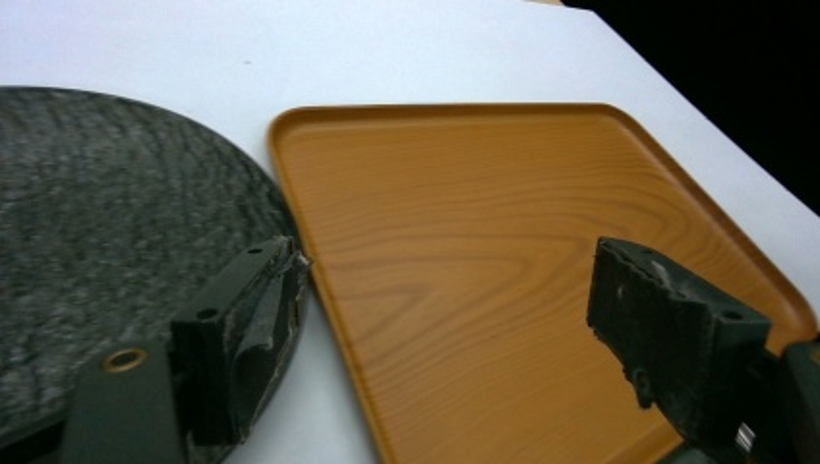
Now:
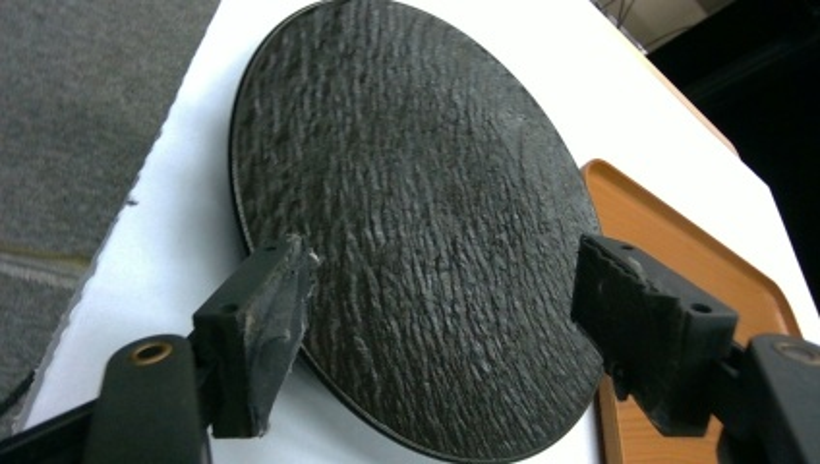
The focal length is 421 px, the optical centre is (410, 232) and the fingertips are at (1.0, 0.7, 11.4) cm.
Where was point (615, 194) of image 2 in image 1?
[346, 128]
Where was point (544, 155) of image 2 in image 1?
[184, 152]
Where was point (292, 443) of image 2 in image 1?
out of view
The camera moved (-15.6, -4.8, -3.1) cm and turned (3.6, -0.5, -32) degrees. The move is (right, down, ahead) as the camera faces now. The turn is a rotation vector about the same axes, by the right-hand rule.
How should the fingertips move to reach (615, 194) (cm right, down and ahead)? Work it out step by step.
In image 1: (346, 128)
Lens distortion: small
With the camera's turn undone = (346, 128) rotated by (-3.6, 0.5, 32) degrees = (407, 138)
Parallax in x = 407 - 615 = -208 px
Pixels from centre = 407 - 410 = -3 px
Depth = (focal length * move right - pixels from centre * move ahead) / parallax = (421 * (-15.6) - (-3) * (-3.1)) / (-208) = (-6567.6 - 9.3) / (-208) = -6576.9 / (-208) = 31.6 cm
Right of the camera = (x - centre x) * depth / focal length = (615 - 410) * 31.6 / 421 = 15.4 cm
Down from the camera = (y - centre y) * depth / focal length = (194 - 232) * 31.6 / 421 = -2.9 cm
Offset = (right, down, depth) - fingertips = (15.4, -2.9, 31.6) - (1.0, 0.7, 11.4) = (14.4, -3.6, 20.2) cm
If I closed now, would that point be between the fingertips? no
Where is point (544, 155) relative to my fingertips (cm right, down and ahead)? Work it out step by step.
In image 1: (184, 152)
Lens distortion: small
With the camera's turn undone = (184, 152) rotated by (-3.6, 0.5, 32) degrees = (260, 74)
Parallax in x = 260 - 544 = -284 px
Pixels from centre = 260 - 410 = -150 px
Depth = (focal length * move right - pixels from centre * move ahead) / parallax = (421 * (-15.6) - (-150) * (-3.1)) / (-284) = (-6567.6 - 465) / (-284) = -7032.6 / (-284) = 24.8 cm
Right of the camera = (x - centre x) * depth / focal length = (544 - 410) * 24.8 / 421 = 7.9 cm
Down from the camera = (y - centre y) * depth / focal length = (155 - 232) * 24.8 / 421 = -4.5 cm
Offset = (right, down, depth) - fingertips = (7.9, -4.5, 24.8) - (1.0, 0.7, 11.4) = (6.9, -5.2, 13.4) cm
If I closed now, would that point be between the fingertips? no
